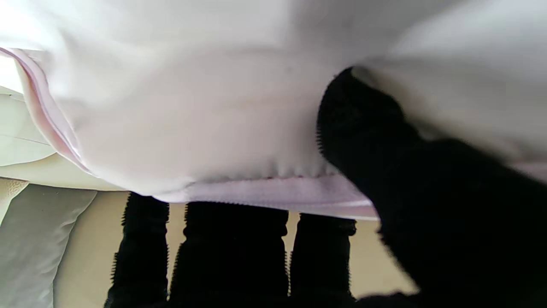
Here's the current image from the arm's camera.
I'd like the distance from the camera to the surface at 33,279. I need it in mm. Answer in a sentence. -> In this image, the depth of the surface at 33,279 is roughly 348 millimetres.
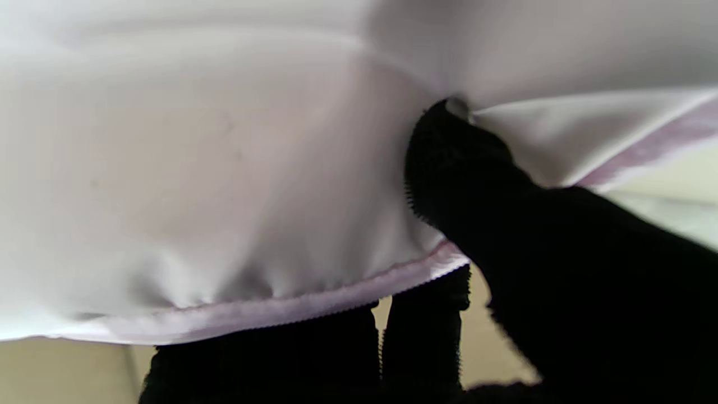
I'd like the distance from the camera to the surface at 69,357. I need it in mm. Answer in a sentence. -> In this image, the depth of the surface at 69,357 is roughly 259 millimetres.
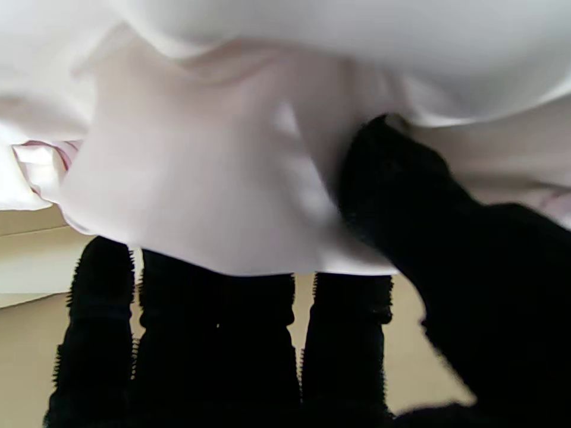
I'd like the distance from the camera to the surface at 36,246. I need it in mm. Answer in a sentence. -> In this image, the depth of the surface at 36,246 is roughly 298 millimetres.
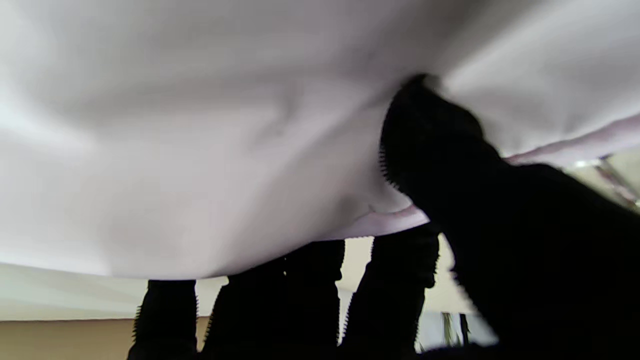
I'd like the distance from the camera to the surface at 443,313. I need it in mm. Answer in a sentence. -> In this image, the depth of the surface at 443,313 is roughly 861 millimetres.
